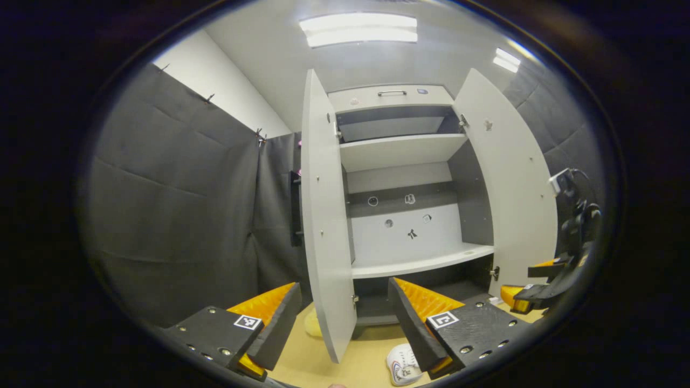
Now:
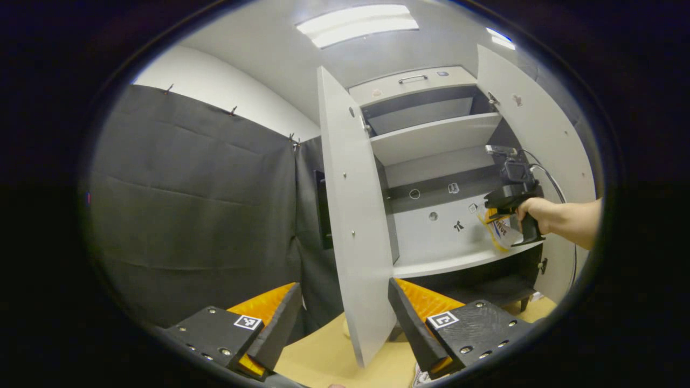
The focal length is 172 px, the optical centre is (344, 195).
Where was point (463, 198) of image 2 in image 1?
[418, 209]
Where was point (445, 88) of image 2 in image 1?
[421, 106]
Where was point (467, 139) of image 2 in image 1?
[430, 156]
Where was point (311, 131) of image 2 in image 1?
[279, 128]
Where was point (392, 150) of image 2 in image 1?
[358, 158]
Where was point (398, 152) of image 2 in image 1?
[363, 161]
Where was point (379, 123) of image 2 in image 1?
[349, 131]
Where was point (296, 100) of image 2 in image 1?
[271, 95]
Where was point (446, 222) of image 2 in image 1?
[400, 229]
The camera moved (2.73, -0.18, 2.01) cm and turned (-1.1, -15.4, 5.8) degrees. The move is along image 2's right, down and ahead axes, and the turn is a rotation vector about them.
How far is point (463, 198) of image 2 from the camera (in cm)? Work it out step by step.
Match in image 1: (418, 209)
Lens distortion: too large to triangulate
Depth ≈ 54.4 cm
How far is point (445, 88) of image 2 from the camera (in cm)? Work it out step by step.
Match in image 1: (421, 106)
Lens distortion: too large to triangulate
Depth ≈ 44.5 cm
